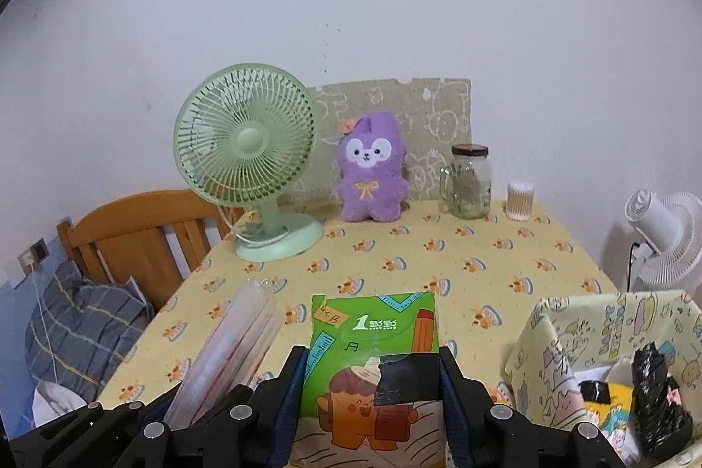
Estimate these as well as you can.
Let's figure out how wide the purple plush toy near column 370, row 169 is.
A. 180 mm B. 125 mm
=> B
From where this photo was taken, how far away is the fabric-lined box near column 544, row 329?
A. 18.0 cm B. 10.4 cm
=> A
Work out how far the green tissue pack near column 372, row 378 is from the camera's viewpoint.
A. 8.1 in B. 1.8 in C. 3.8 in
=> C
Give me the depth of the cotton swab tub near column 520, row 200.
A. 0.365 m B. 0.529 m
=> B
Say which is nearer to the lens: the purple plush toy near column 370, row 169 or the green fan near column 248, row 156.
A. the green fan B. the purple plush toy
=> A
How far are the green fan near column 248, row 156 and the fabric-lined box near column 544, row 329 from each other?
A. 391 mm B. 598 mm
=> A
